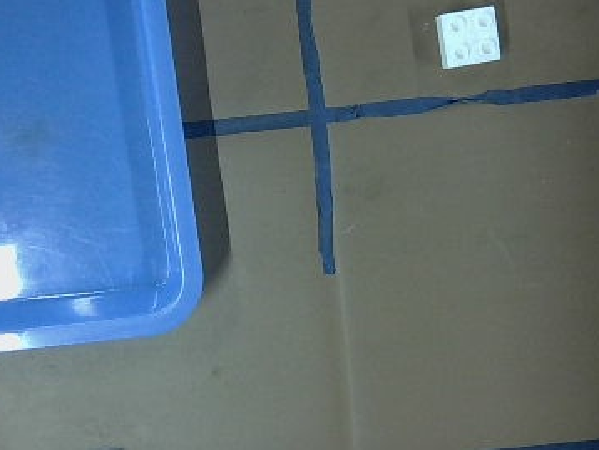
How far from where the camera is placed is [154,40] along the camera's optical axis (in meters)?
0.440

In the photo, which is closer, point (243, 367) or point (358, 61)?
point (358, 61)

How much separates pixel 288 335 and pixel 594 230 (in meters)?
0.209

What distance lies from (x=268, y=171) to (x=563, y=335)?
0.727 ft

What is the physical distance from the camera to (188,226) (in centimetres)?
46.6

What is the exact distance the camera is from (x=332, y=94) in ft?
1.569

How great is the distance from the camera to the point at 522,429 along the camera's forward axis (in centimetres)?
52.6

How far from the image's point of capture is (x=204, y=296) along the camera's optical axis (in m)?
0.507

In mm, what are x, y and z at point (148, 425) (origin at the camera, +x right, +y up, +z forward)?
(-101, -134, 528)

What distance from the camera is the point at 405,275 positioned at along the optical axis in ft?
1.652

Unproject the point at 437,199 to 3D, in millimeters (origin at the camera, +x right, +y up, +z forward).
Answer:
(88, 16, 492)

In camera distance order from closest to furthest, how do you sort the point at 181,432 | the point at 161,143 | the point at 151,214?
1. the point at 161,143
2. the point at 151,214
3. the point at 181,432

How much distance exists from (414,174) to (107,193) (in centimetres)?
19.5

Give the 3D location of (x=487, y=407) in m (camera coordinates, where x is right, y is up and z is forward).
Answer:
(0.126, -0.122, 0.523)

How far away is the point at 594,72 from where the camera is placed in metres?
0.474

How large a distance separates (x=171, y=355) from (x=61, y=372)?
74 mm

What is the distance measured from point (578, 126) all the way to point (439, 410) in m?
0.207

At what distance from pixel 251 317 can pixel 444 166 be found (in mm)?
158

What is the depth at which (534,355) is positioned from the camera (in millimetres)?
515

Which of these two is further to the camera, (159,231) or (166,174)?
(159,231)

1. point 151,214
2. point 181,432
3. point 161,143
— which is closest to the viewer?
point 161,143

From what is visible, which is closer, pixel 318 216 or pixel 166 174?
pixel 166 174

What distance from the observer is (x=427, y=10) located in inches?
18.39
